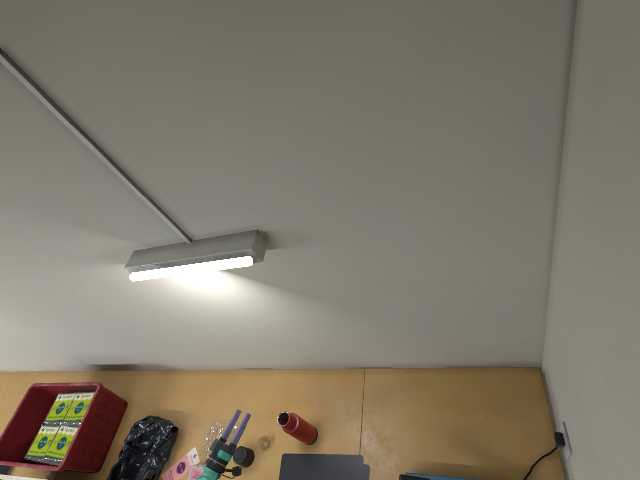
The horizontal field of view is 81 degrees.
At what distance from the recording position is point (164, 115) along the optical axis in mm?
757

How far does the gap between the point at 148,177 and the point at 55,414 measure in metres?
1.794

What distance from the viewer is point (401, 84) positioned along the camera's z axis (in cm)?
64.0

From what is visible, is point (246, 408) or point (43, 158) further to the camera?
point (246, 408)

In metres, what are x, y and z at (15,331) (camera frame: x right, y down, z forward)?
(-1.603, 0.482, 1.972)

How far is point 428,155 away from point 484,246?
0.331 metres

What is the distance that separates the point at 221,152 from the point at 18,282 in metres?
1.241

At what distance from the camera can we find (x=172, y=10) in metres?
0.595

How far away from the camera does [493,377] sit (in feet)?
4.791

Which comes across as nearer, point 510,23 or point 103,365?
point 510,23

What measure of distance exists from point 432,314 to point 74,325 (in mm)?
1640

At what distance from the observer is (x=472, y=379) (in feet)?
4.870

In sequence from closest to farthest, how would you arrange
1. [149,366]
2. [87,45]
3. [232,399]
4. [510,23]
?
[510,23] → [87,45] → [232,399] → [149,366]

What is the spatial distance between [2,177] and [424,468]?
1613mm

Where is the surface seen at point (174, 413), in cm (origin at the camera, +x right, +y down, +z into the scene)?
(-74.5, 88.9, 191.8)

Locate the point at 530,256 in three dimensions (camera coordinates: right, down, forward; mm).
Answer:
(531, 42, 944)

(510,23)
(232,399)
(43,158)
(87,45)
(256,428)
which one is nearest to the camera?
(510,23)

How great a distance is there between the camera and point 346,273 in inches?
44.00

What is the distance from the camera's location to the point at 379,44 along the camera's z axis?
593 mm

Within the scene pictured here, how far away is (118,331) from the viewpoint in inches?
69.45

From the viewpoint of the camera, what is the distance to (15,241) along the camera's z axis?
4.048 feet

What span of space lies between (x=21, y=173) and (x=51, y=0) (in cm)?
52.7

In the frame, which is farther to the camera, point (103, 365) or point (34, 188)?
point (103, 365)
